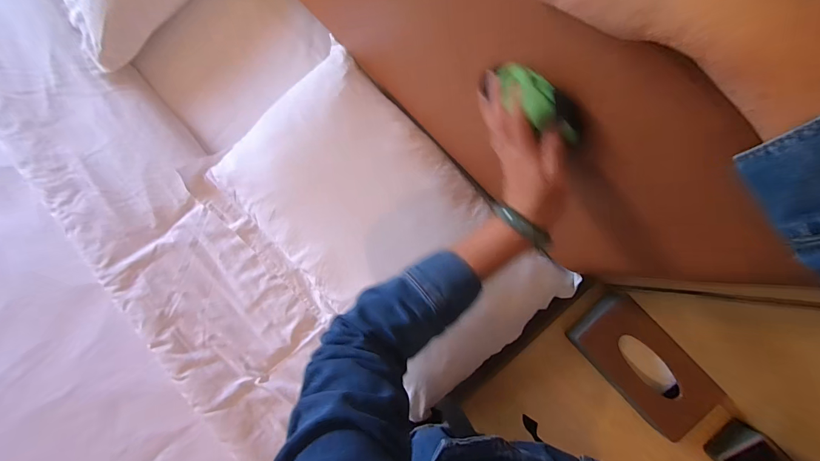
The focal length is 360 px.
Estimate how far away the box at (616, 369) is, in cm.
66.5
